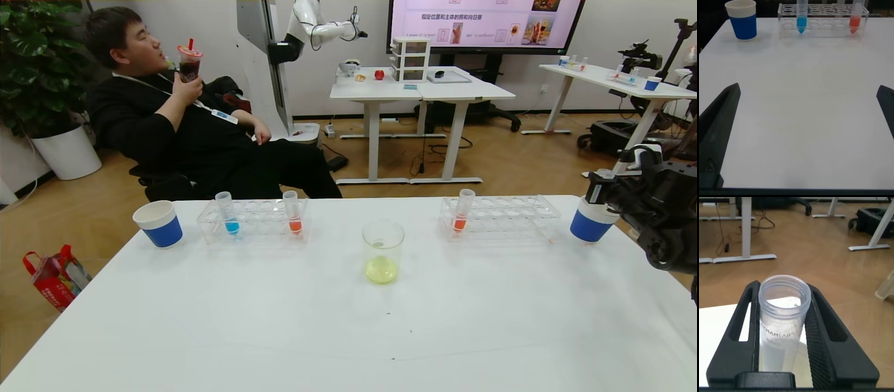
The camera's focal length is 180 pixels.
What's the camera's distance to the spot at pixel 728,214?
7.5ft

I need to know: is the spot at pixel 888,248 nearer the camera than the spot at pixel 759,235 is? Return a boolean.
False

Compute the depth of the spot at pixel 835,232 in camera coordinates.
7.8ft

